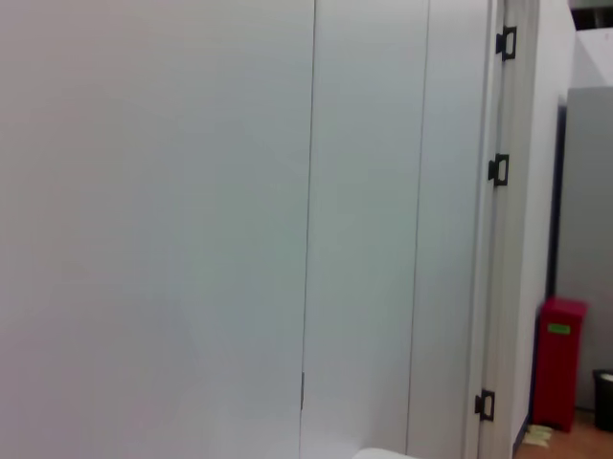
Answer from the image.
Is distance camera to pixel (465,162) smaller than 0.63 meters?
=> No
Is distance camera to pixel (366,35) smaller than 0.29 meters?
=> No
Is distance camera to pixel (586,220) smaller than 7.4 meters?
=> Yes
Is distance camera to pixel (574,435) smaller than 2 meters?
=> No
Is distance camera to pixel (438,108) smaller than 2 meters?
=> Yes
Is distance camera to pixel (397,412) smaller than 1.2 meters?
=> Yes
